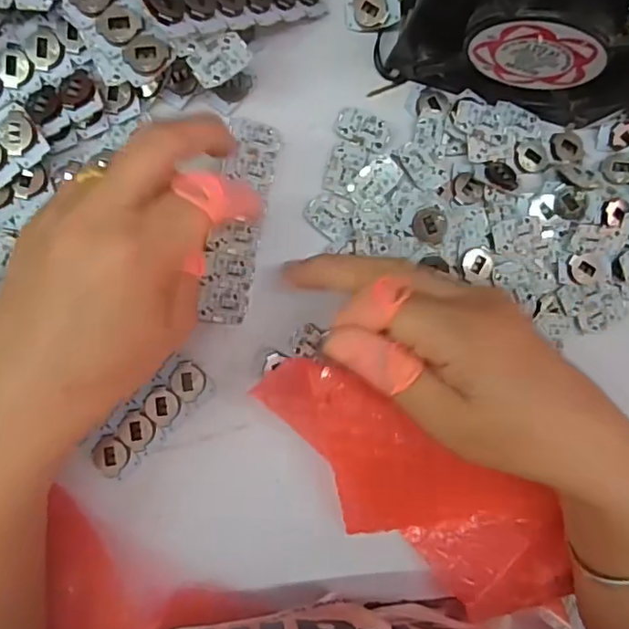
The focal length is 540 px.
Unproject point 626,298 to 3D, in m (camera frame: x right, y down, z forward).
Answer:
(0.177, -0.010, 0.308)

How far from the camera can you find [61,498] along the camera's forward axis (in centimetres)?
28.3

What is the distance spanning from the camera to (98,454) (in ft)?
0.94

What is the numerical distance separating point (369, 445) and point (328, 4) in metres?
0.24

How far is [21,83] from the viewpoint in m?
0.27

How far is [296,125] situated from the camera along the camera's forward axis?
0.29 meters

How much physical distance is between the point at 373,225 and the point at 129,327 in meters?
0.14

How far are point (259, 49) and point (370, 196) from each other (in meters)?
0.10

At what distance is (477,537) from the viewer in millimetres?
295

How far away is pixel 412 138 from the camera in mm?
296

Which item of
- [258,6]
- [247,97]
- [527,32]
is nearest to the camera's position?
[527,32]

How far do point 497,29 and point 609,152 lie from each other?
122 mm

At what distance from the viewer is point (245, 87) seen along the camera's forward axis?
11.39 inches

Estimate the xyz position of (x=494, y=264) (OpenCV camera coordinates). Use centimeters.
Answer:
(9.8, -2.8, 29.3)

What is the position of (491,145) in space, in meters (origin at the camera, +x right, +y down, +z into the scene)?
(0.097, -0.094, 0.294)

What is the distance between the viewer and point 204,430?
0.29 meters

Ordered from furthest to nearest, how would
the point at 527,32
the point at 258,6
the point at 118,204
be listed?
the point at 258,6, the point at 527,32, the point at 118,204

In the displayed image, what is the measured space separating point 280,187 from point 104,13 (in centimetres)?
11.7

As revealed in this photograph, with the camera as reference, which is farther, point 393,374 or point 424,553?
point 424,553

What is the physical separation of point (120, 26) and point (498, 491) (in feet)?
1.00

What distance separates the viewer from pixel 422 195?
0.29 meters

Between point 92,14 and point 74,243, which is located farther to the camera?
point 92,14

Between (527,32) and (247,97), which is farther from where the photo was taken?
(247,97)
